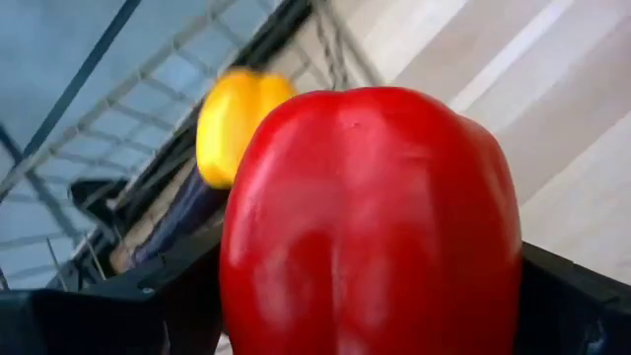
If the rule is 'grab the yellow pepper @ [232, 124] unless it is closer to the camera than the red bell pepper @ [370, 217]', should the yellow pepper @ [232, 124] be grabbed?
yes

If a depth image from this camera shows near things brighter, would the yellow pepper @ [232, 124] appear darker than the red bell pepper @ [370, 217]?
yes

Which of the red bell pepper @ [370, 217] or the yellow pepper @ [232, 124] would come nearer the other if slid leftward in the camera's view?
the red bell pepper

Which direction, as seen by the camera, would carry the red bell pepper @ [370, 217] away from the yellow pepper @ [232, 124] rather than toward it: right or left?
right

